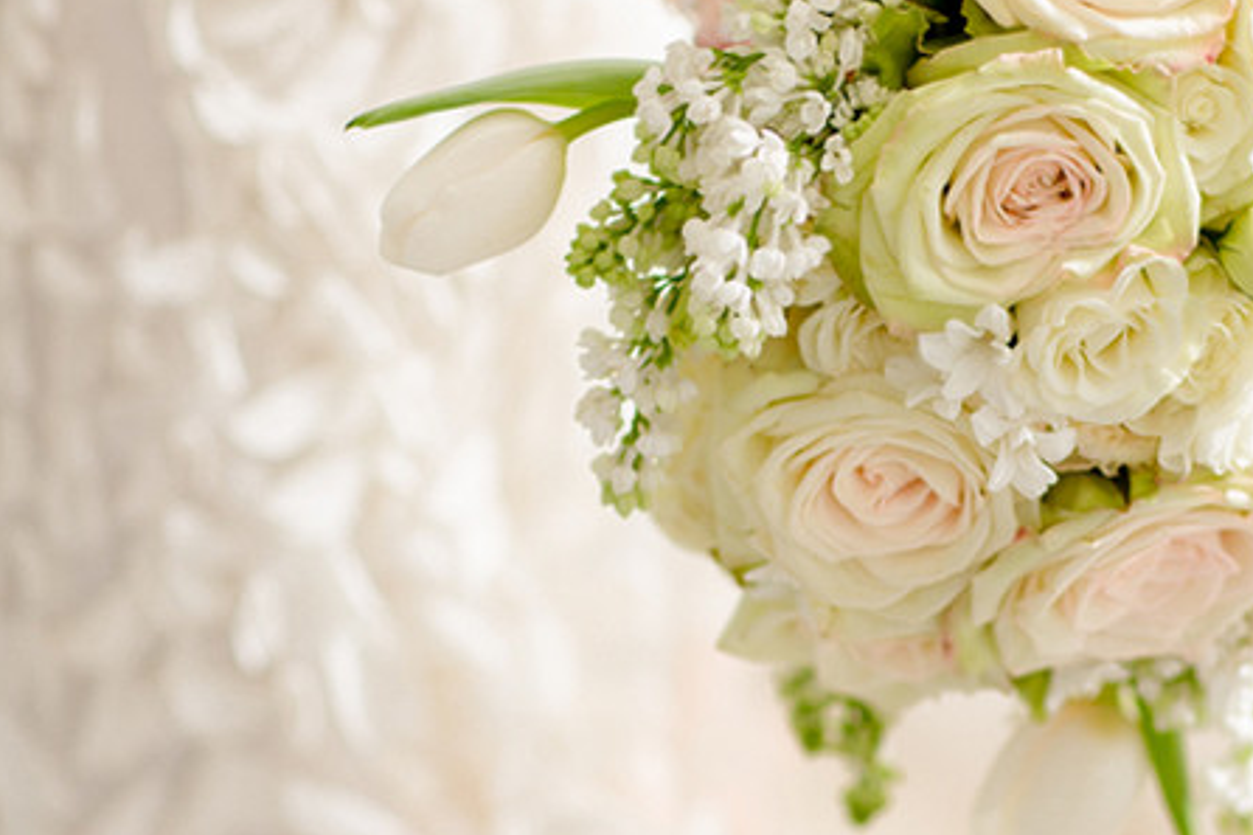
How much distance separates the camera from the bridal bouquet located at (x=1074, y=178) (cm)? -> As far as I can tell, the bridal bouquet located at (x=1074, y=178) is 78.5 cm from the camera.
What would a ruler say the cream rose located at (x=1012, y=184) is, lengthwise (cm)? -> Judging from the image, the cream rose located at (x=1012, y=184) is about 7.0 cm long.
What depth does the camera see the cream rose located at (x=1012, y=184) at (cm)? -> The depth at the cream rose located at (x=1012, y=184) is 78.4 cm.
